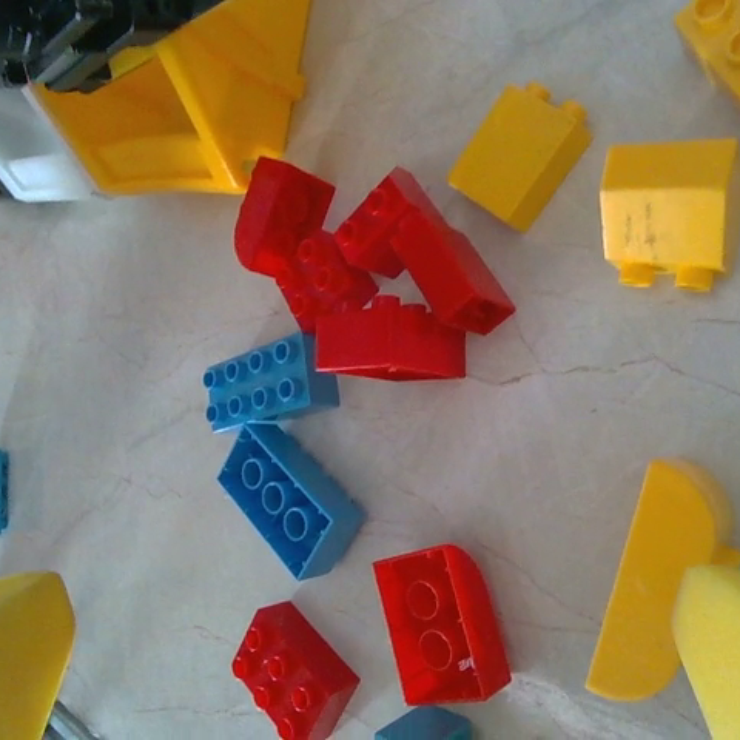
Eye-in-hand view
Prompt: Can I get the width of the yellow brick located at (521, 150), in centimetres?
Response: 3.5 cm

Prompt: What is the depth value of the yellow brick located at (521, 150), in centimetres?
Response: 20.1 cm

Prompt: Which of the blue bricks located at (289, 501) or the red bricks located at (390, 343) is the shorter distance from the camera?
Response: The red bricks

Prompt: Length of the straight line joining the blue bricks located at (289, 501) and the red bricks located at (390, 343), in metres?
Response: 0.090 m

